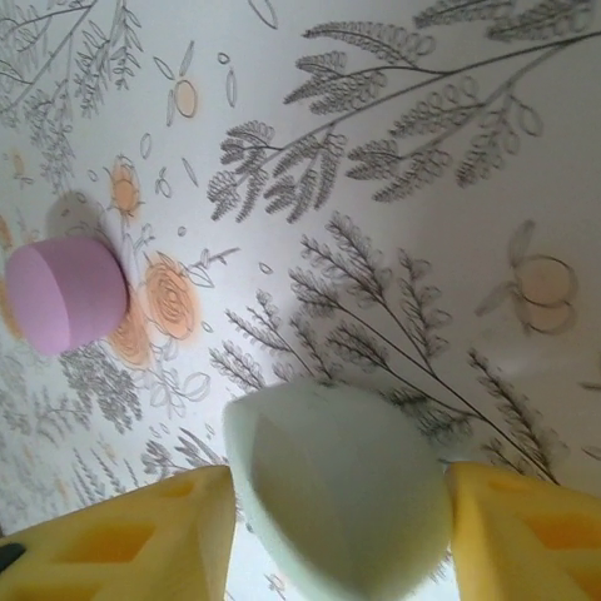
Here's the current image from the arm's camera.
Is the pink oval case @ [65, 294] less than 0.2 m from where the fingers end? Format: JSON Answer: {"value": true}
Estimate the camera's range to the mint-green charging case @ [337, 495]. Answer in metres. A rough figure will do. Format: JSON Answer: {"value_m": 0.08}
